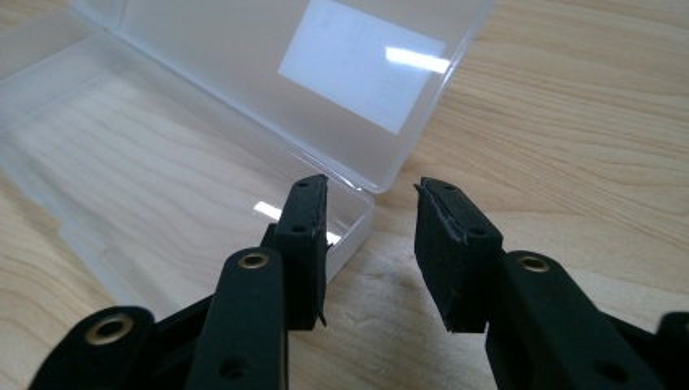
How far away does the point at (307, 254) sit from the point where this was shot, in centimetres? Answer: 7.4 cm
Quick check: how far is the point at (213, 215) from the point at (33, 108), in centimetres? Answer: 12.2 cm
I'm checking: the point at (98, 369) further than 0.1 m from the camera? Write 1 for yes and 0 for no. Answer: 0
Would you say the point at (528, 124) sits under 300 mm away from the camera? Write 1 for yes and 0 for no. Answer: 1
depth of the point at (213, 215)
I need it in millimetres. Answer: 134 mm
